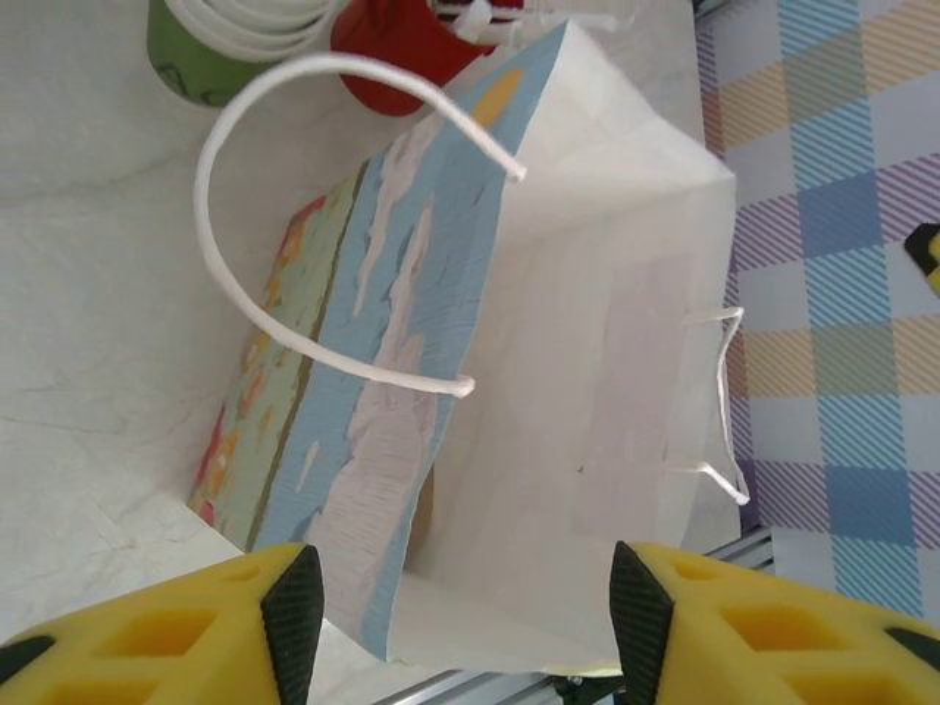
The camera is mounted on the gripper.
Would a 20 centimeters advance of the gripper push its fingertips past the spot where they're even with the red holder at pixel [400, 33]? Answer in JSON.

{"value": false}

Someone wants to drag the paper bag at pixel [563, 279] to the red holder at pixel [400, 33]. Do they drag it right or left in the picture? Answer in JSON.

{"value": "left"}

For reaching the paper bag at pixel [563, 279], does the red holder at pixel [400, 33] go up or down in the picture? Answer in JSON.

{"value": "down"}

